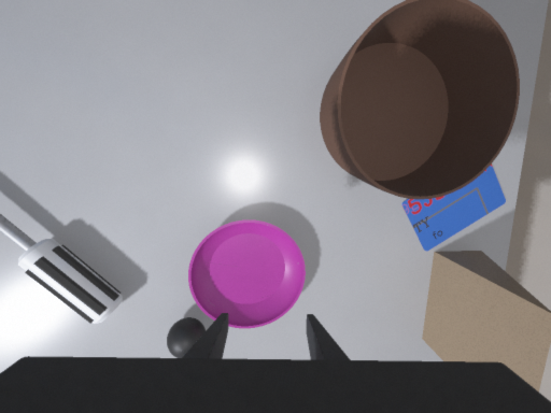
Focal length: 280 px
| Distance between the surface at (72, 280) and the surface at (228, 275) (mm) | 111 |
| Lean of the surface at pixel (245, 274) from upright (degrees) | 90 |
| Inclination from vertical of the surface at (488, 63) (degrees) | 4 |
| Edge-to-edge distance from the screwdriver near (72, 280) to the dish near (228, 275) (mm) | 53 |
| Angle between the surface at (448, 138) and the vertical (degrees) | 8 |
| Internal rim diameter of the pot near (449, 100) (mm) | 114 |
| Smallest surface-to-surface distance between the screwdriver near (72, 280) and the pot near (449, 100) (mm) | 195 |
